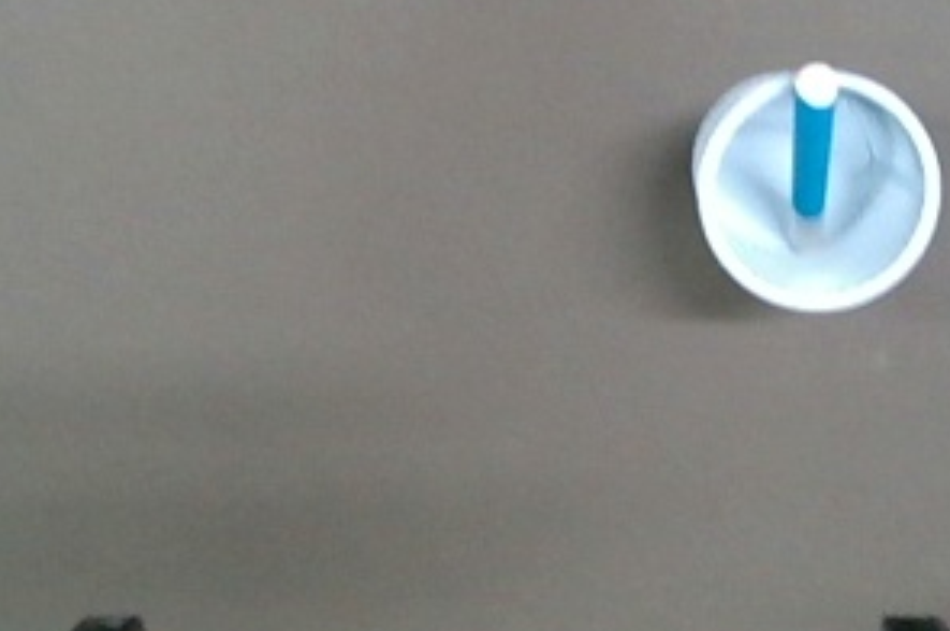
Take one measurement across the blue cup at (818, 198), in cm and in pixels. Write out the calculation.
Actual size ~ 9.5 cm
Endpoints: (802, 69), (832, 312)
Size in the image = sqrt((832 - 802)**2 + (312 - 69)**2) = 245 px
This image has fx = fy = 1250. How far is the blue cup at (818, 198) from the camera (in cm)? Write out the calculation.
Distance from the camera = focal length * actual size / size in the image = 1250 * 9.5 / 245 = 48.5 cm
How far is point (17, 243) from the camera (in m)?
0.572
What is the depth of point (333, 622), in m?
0.597
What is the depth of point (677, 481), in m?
0.584
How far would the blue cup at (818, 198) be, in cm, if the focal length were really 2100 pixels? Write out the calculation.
Distance from the camera = focal length * actual size / size in the image = 2100 * 9.5 / 245 = 81.4 cm
